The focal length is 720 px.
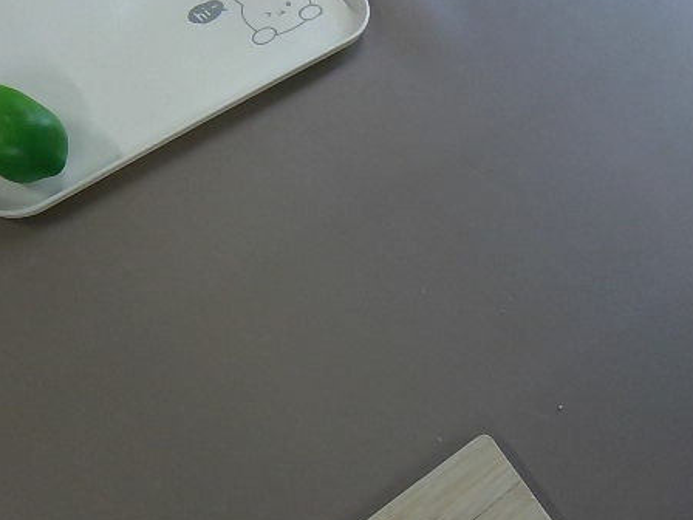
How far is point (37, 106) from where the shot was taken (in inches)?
17.15

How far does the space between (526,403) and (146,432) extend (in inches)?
9.18

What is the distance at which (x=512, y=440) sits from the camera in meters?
0.442

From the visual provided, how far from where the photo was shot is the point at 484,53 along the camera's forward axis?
555mm

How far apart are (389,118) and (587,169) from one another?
0.490 feet

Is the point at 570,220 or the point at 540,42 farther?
the point at 540,42

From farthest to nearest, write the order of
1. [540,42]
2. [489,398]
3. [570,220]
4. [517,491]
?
[540,42]
[570,220]
[489,398]
[517,491]

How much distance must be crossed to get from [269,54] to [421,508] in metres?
0.326

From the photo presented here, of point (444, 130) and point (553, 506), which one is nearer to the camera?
point (553, 506)

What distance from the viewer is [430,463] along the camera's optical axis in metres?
0.430

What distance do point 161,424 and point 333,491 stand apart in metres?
0.107

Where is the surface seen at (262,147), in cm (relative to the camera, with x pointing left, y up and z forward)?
(5.8, 7.7, 49.5)

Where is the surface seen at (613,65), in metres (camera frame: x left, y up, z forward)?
(-0.209, 0.152, 0.569)

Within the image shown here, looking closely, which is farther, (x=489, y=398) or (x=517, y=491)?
(x=489, y=398)

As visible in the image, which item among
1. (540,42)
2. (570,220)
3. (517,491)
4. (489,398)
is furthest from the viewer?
(540,42)

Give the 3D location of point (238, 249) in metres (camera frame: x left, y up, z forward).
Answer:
(0.069, 0.006, 0.464)

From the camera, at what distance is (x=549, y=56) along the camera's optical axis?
563mm

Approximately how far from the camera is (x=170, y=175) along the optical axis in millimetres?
477

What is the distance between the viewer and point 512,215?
1.653 feet

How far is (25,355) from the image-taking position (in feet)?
1.375

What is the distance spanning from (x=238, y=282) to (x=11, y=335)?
0.137m

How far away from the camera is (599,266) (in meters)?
0.498

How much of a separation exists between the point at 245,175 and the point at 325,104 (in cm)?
8.2
